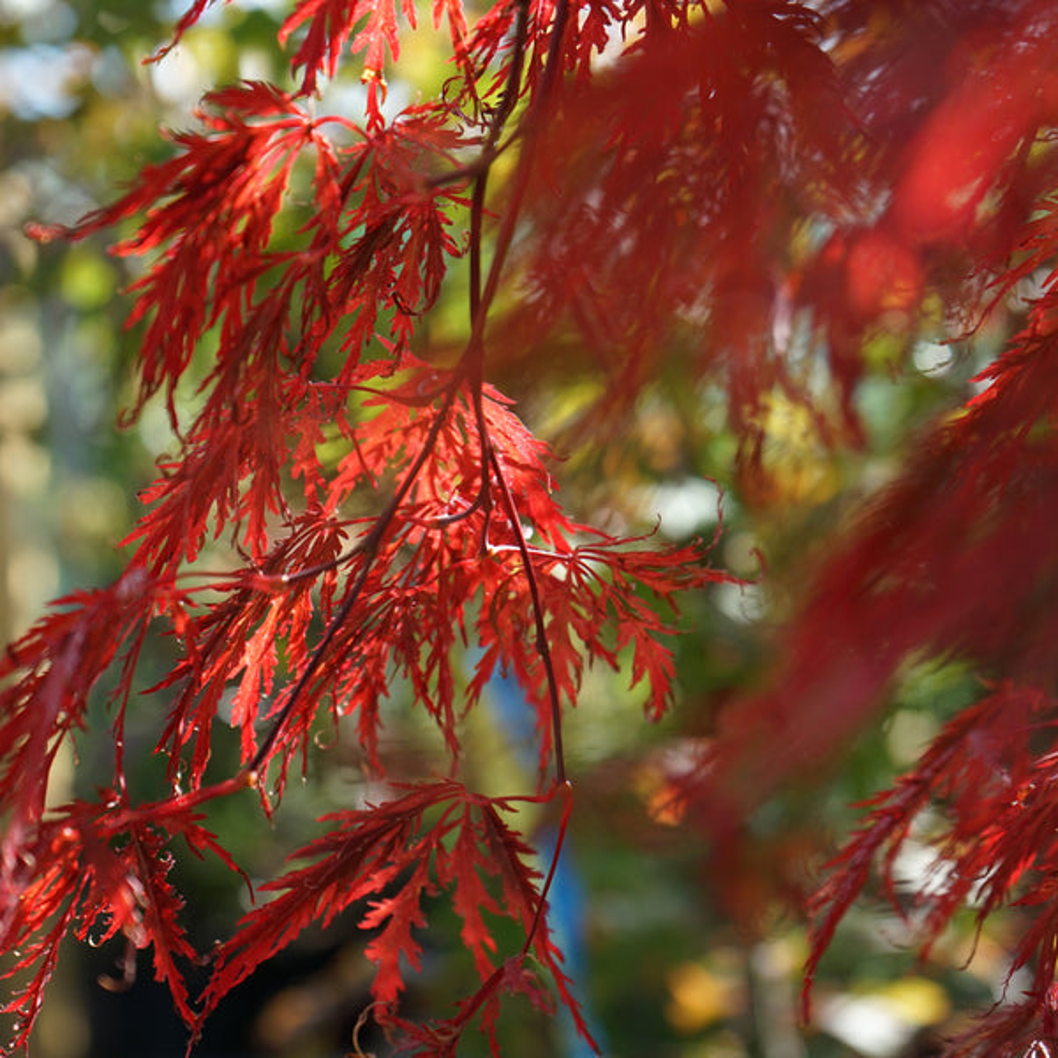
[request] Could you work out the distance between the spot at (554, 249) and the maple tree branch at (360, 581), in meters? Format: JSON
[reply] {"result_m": 0.147}
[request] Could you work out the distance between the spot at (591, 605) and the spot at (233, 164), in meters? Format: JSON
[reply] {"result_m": 0.175}
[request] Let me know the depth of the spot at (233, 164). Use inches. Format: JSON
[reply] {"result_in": 20.2}
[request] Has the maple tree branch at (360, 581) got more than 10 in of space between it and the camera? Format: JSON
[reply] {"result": true}
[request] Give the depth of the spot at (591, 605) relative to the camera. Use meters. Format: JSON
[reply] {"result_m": 0.567}
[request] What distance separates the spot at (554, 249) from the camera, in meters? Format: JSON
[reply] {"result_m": 0.601}
